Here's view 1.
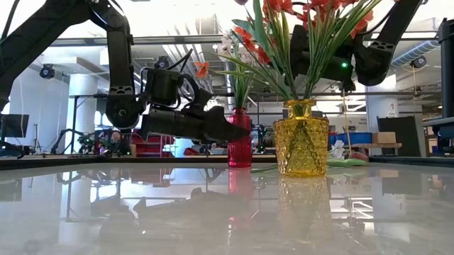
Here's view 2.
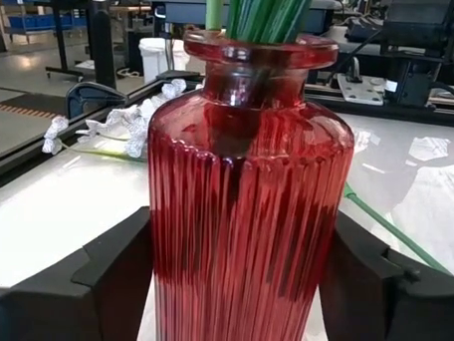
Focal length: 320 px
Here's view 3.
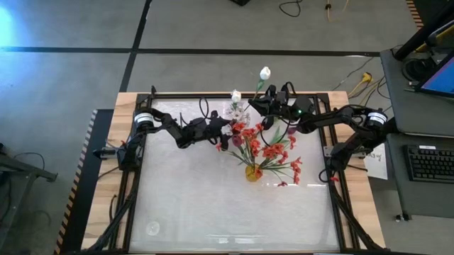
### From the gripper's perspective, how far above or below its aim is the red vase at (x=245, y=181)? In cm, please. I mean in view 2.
up by 2.9

